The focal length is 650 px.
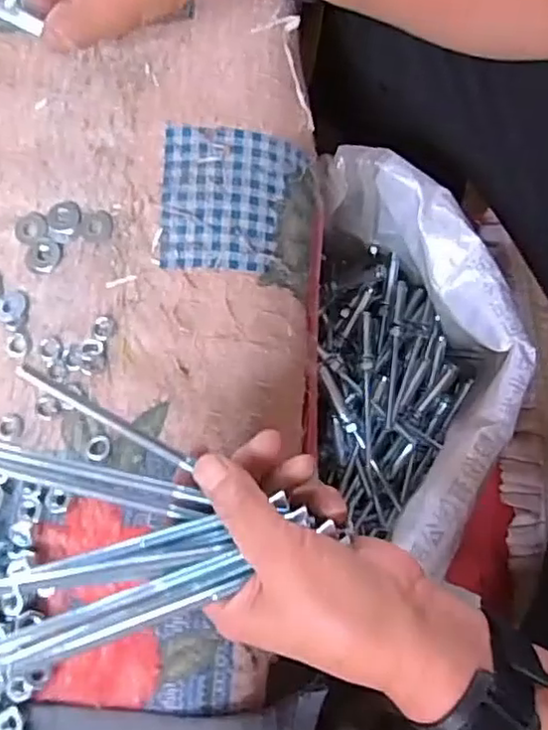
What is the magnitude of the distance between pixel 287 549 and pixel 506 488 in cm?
31.4

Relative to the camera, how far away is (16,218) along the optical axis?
399 millimetres

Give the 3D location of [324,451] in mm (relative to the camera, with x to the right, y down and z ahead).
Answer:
(46, 74, 552)

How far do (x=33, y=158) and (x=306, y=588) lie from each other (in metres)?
0.296

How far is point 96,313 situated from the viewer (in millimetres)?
380

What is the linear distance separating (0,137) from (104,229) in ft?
0.288

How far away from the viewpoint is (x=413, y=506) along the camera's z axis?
0.396 meters

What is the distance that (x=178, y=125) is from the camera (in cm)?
38.7

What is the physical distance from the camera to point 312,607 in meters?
0.258

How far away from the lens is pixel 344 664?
0.843ft

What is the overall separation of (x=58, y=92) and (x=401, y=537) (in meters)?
0.339

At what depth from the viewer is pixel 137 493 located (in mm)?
295

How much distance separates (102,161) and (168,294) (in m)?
0.091

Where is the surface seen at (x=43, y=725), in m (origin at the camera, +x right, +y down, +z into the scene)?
(-0.111, 0.177, 0.332)

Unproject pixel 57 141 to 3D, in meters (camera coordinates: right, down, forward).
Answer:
(-0.124, -0.131, 0.402)

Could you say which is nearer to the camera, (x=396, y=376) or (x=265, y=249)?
(x=265, y=249)

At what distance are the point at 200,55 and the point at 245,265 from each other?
0.134m

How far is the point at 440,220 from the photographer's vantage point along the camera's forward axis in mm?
435

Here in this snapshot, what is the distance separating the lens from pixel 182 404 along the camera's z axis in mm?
358
